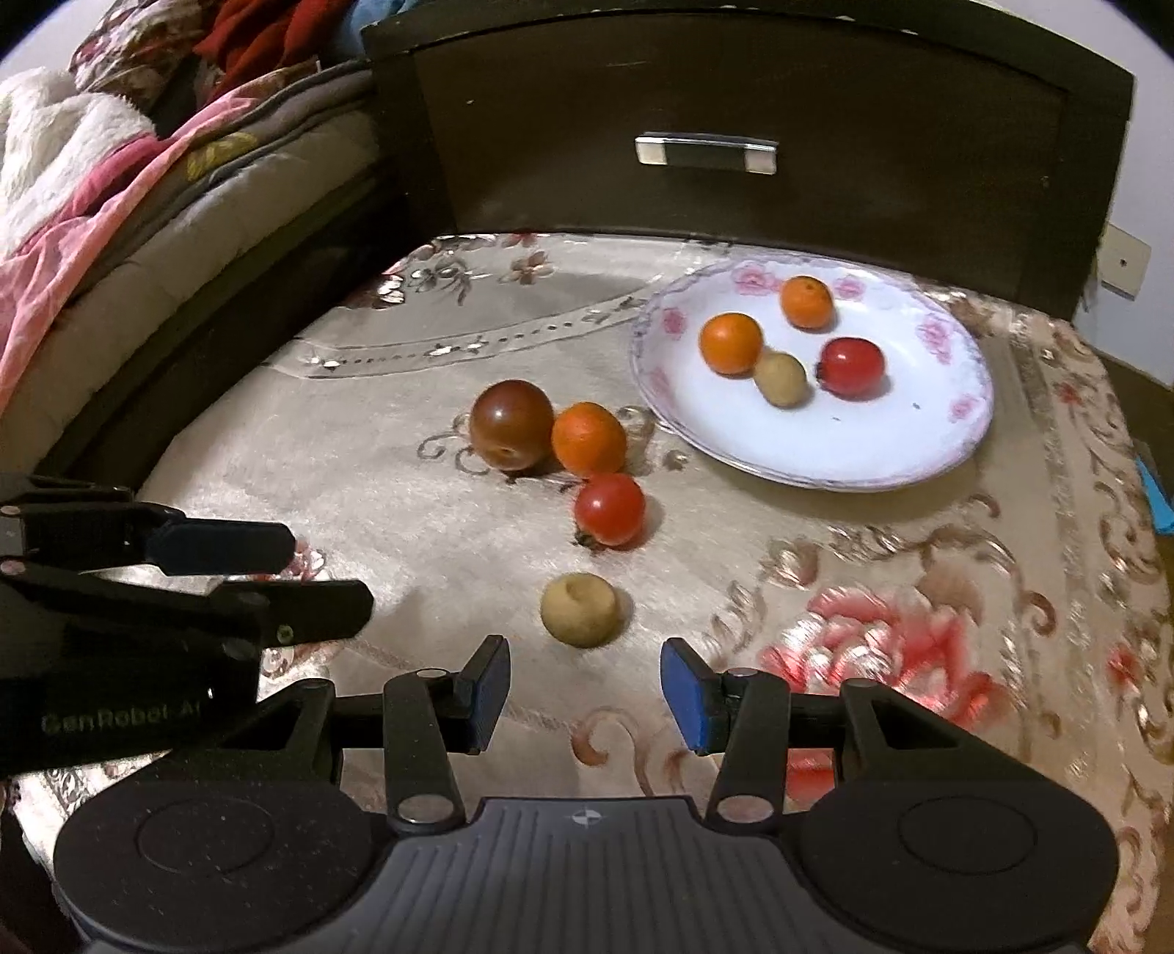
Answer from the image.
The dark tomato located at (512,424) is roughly 3.9 cm across.
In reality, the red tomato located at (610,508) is 2.9 cm wide.
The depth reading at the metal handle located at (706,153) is 27.9 cm.
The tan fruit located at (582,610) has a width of 2.9 cm.
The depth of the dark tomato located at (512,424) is 23.5 cm.
